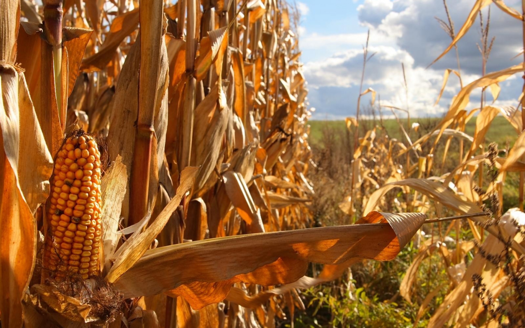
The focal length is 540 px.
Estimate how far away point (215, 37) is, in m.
0.814
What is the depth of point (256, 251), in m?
0.599
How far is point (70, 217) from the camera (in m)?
0.536
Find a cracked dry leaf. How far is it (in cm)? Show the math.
Pixel: (263, 257)
Endpoints: (114, 285), (423, 222)
Size in pixels = √((423 − 114)² + (285 − 222)²) = 315 px
Actual size ≈ 35.0 cm
Distance from the camera = focal length × actual size ÷ size in pixels = 540 × 35.0 ÷ 315 = 60.0 cm
